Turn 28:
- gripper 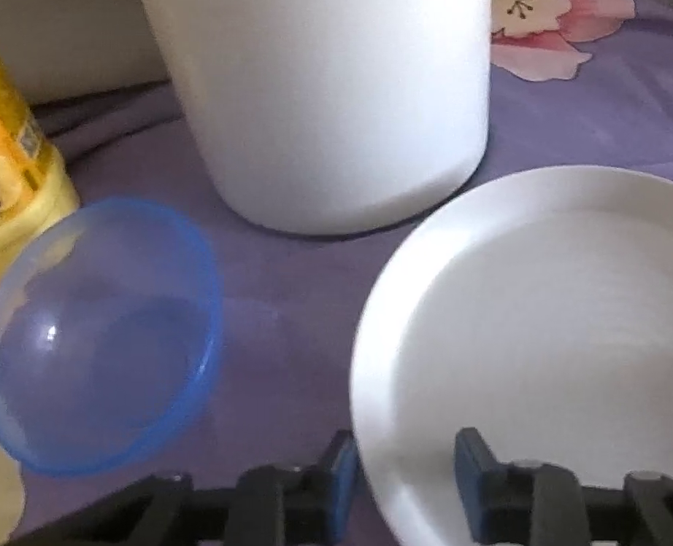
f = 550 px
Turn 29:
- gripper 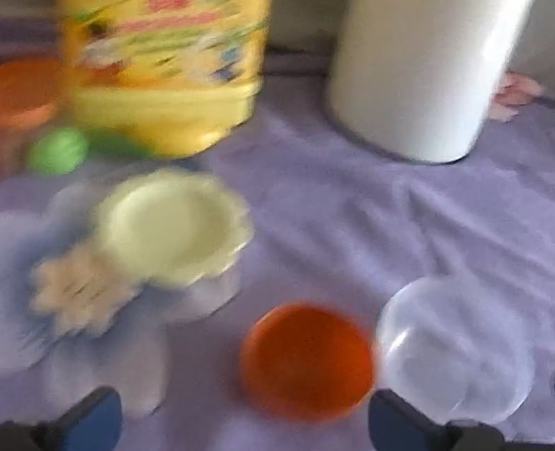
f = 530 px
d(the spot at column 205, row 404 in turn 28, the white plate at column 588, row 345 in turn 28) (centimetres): 14.4
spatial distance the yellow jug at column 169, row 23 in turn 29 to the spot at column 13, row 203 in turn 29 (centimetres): 16.6
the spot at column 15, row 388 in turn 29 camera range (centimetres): 24.1
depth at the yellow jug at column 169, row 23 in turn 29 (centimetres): 34.0
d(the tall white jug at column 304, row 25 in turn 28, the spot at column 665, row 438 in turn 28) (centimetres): 18.7
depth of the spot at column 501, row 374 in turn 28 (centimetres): 17.6
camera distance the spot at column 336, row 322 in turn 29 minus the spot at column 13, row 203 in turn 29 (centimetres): -6.2
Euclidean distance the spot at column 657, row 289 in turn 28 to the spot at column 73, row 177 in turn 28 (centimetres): 31.1
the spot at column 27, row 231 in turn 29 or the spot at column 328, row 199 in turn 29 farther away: spot at column 328, row 199 in turn 29
